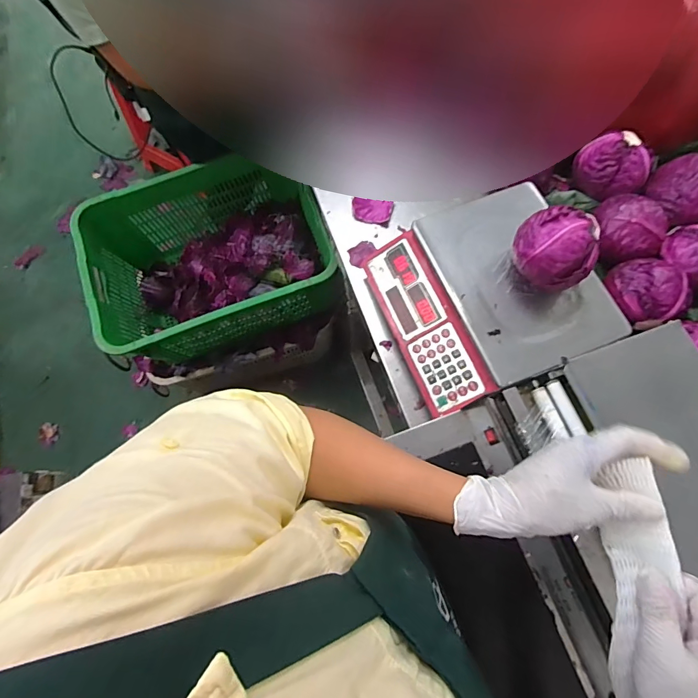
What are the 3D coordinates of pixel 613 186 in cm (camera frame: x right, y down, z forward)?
(44.4, -27.2, 70.5)

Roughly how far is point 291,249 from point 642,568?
40.61 inches

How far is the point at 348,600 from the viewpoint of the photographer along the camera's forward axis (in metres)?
0.250

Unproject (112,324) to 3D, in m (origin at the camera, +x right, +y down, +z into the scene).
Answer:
(-0.576, -0.059, 1.024)

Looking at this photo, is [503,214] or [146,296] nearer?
[503,214]

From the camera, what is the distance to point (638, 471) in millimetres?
329

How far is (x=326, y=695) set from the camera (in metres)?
0.193

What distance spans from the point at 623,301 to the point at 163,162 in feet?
6.019

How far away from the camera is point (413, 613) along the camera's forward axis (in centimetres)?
28.4

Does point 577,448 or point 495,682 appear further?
point 495,682

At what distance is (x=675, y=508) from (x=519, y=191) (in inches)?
19.12

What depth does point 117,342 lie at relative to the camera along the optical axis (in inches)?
39.44

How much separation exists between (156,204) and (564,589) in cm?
121.0

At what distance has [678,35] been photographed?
629mm

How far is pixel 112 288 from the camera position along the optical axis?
1117 mm

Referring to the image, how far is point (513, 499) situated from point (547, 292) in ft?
1.298

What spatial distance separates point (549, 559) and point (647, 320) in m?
0.378

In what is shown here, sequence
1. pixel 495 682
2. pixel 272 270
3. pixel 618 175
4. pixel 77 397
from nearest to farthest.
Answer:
pixel 495 682 → pixel 618 175 → pixel 272 270 → pixel 77 397

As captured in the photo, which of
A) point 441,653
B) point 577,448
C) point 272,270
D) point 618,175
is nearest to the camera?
point 441,653

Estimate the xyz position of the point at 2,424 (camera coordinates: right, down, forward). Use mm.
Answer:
(-1351, 295, 1641)

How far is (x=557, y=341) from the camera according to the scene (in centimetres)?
58.9

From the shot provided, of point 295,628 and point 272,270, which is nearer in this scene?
point 295,628

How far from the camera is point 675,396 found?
49.1 centimetres
